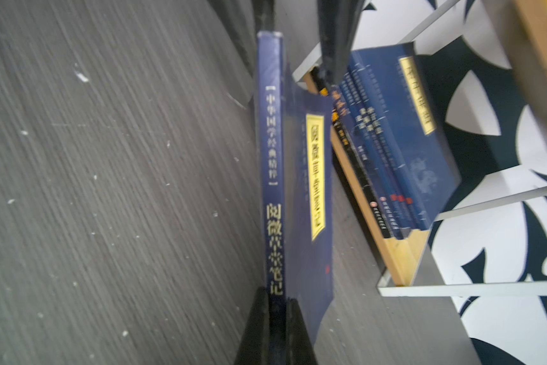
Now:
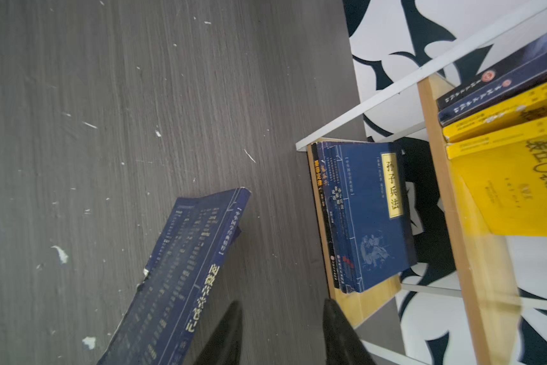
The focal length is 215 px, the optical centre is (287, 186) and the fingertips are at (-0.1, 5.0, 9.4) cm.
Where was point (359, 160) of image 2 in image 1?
[380, 67]
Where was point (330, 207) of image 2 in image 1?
[357, 141]
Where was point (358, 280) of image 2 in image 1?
[422, 214]
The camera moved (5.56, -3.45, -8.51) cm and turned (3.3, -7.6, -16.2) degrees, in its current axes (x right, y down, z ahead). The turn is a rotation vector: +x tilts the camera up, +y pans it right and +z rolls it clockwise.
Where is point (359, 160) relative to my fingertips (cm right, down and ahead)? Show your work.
Match in image 1: (380, 67)
Lens distortion: small
With the camera's turn undone = (380, 67) rotated by (-3.3, 7.6, 16.2) degrees = (443, 110)
Parallax in x = 443 - 359 = 84 px
Pixels from centre = 443 - 287 = 156 px
Depth = (focal length · move right - pixels from centre · move ahead) / parallax = (215 · 5.56 - 156 · (-8.51)) / 84 = (1195.4 - (-1327.56)) / 84 = 2522.96 / 84 = 30.0 cm
Right of the camera = (x - centre x) · depth / focal length = (359 - 287) · 30.0 / 215 = 10.0 cm
Down from the camera = (y - centre y) · depth / focal length = (160 - 186) · 30.0 / 215 = -3.6 cm
Offset = (right, down, depth) - fingertips = (10.0, -3.6, 30.0) - (-0.1, 5.0, 9.4) = (10.1, -8.6, 20.6) cm
Between the fingers? no
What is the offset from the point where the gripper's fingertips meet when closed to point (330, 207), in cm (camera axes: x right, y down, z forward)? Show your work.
Match in image 1: (357, 141)
Lens distortion: small
With the camera's turn undone = (357, 141) rotated by (-3.3, 7.6, 16.2) degrees = (398, 178)
Parallax in x = 398 - 330 = 68 px
Pixels from centre = 398 - 287 = 111 px
Depth = (focal length · move right - pixels from centre · move ahead) / parallax = (215 · 5.56 - 111 · (-8.51)) / 68 = (1195.4 - (-944.61)) / 68 = 2140.01 / 68 = 31.5 cm
Right of the camera ≈ 6.3 cm
Down from the camera ≈ 2.8 cm
Offset = (right, down, depth) - fingertips = (6.3, 2.8, 31.5) - (-0.1, 5.0, 9.4) = (6.4, -2.2, 22.1) cm
Between the fingers? no
